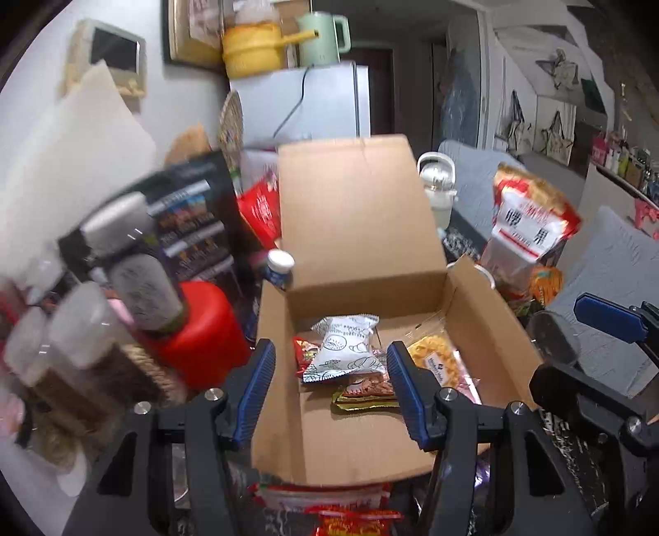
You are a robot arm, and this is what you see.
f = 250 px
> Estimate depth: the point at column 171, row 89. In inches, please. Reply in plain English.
16.7 inches, roughly.
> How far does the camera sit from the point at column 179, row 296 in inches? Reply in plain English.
The depth is 7.5 inches.
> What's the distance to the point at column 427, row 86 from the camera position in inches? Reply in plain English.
Roughly 85.6 inches from the viewpoint.
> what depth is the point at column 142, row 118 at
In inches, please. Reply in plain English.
Estimated at 13.4 inches.
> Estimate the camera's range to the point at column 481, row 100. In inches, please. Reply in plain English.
49.3 inches from the camera.
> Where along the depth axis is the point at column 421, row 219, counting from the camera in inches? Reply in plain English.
13.9 inches from the camera.
